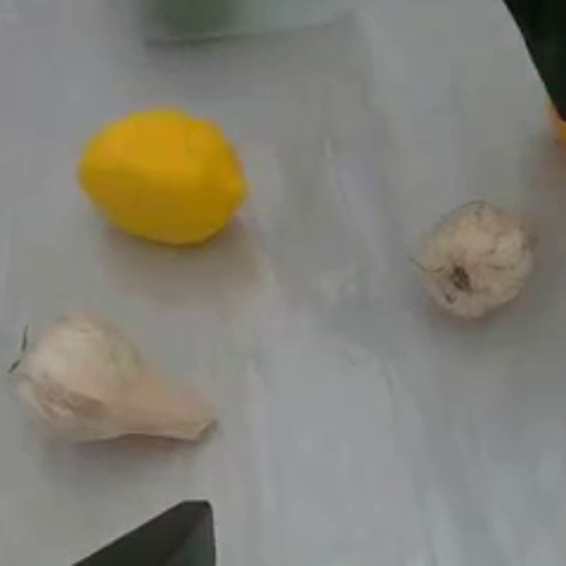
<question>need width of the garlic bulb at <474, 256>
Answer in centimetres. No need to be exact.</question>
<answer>My estimate is 4 centimetres.</answer>
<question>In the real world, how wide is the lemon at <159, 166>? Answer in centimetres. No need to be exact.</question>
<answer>Around 6 centimetres across.</answer>
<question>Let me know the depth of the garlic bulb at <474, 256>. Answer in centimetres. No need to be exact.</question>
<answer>27 centimetres from the camera.</answer>
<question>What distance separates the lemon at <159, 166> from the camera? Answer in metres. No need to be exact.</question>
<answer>About 0.29 metres from the camera.</answer>
